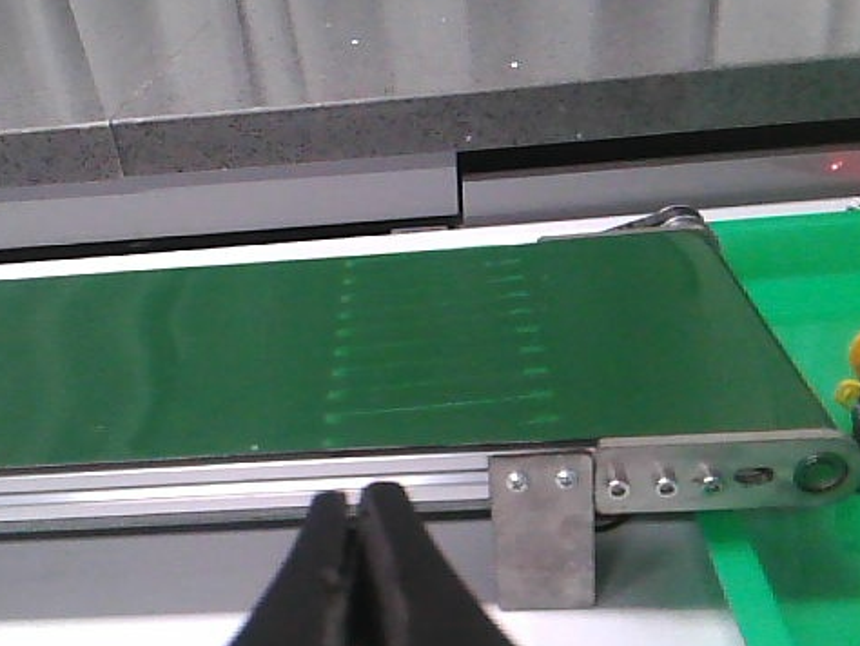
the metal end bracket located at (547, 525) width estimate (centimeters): 3.3
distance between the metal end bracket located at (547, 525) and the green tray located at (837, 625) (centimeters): 10.0
